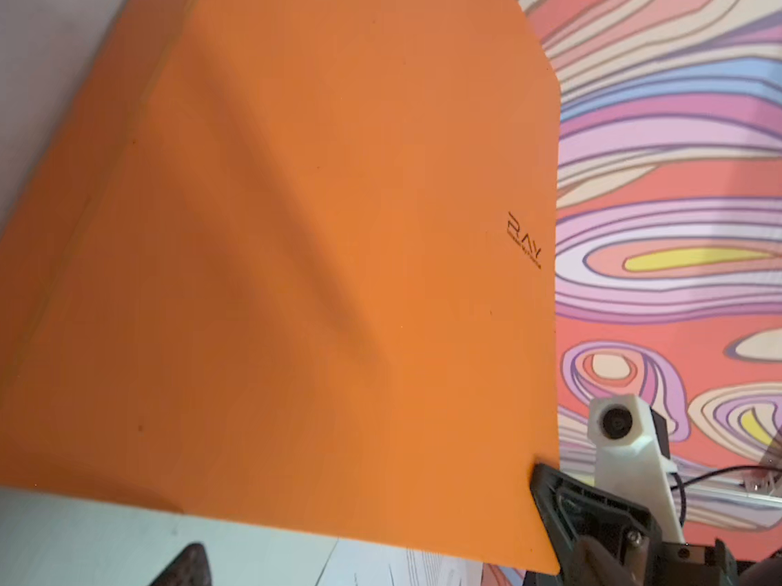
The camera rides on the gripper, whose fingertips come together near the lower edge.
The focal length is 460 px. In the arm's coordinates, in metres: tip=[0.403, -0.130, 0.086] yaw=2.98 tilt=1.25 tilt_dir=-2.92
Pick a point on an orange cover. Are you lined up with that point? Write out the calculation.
Orange cover: at (254, 330)
Going straight down, the gripper lands at: (124, 513)
Offset right in the image ≈ 0.018 m
Offset up in the image ≈ 0.043 m
Image right, in the arm's axes = (cos(yaw), sin(yaw)) = (cos(2.98), sin(2.98)) = (-0.987, 0.161)
Image up, in the arm's axes = (-sin(yaw), cos(yaw)) = (-0.161, -0.987)
Move = offset right × image right + offset up × image up = 0.018 × (-0.987, 0.161) + 0.043 × (-0.161, -0.987) = (-0.025, -0.040) m
New position = tip + move = (0.403, -0.130) + (-0.025, -0.040) = (0.378, -0.170) m
Length of the move = √((-0.025)² + (-0.040)²) = 0.047 m
Lined up (within 0.02 m)? 0.047 ≥ 0.02, so no
